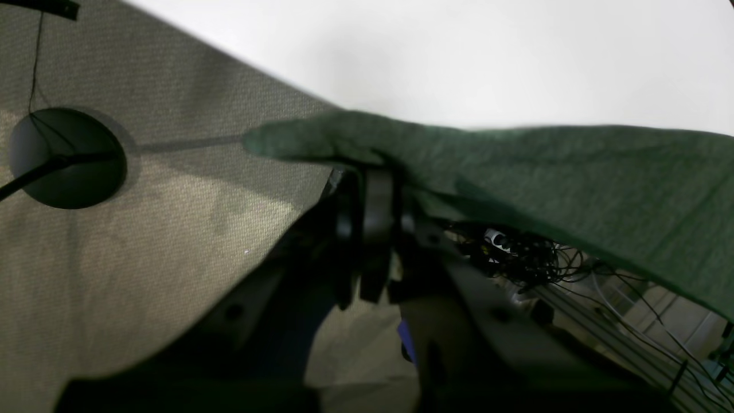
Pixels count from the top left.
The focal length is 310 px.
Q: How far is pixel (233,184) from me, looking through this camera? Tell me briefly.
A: Looks like 0.845 metres.
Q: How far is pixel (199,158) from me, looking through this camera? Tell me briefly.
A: Looks like 0.796 metres.
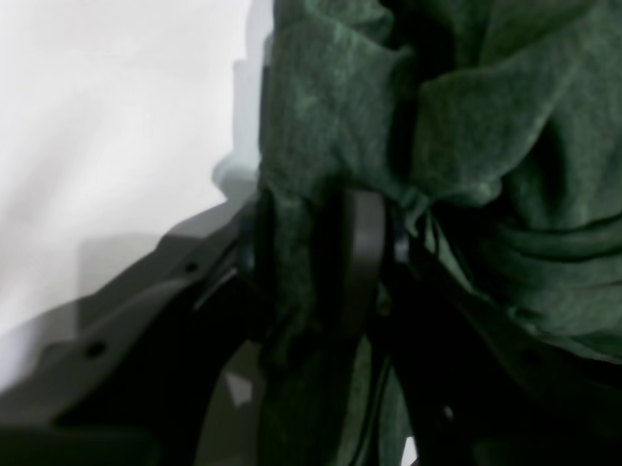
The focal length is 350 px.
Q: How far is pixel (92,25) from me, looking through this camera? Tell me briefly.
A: Looks like 0.088 metres.
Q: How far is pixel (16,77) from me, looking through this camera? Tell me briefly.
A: Looks like 0.080 metres.
